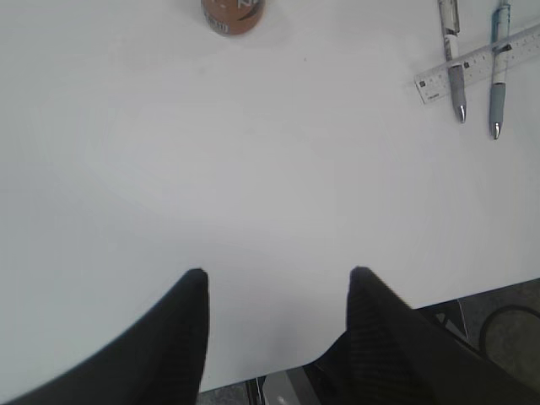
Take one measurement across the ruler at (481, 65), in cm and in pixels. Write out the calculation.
Real span ≈ 3.0 cm
Opposite edges: (475, 49), (487, 77)
Span in the image = sqrt((487 - 475)^2 + (77 - 49)^2) = 30 px
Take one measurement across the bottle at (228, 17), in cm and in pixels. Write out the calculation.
Real span ≈ 4.8 cm
Opposite edges: (206, 17), (260, 17)
Span in the image = 260 - 206 = 54 px
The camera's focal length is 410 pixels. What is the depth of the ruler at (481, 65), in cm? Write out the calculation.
Depth = focal length * real span / span in the image = 410 * 3.0 / 30 = 41.0 cm
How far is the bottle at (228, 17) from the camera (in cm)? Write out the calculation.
Depth = focal length * real span / span in the image = 410 * 4.8 / 54 = 36.4 cm
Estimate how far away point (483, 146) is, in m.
0.416
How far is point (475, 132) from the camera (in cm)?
41.6
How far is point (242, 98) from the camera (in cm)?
39.3
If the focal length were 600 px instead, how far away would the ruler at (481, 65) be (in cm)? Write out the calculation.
Depth = focal length * real span / span in the image = 600 * 3.0 / 30 = 60.0 cm
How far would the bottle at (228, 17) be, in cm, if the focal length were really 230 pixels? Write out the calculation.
Depth = focal length * real span / span in the image = 230 * 4.8 / 54 = 20.4 cm
